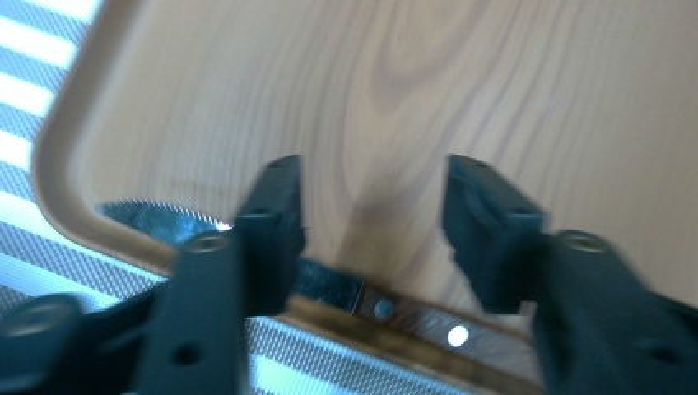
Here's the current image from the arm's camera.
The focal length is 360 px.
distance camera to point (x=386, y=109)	14.4 cm.
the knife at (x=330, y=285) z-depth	13.5 cm.
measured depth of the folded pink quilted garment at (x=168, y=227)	Not found.
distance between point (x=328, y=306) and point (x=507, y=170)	8.8 cm.
